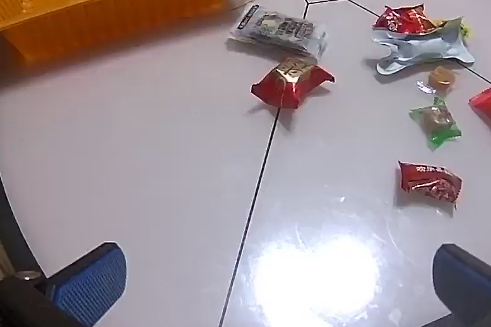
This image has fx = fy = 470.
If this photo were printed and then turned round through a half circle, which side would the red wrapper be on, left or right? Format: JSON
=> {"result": "left"}
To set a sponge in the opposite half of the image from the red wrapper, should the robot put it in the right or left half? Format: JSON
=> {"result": "left"}
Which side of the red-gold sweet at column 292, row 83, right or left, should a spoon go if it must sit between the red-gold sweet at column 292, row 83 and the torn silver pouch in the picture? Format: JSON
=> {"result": "right"}
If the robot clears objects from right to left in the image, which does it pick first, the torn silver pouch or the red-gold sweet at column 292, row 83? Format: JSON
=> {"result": "the torn silver pouch"}
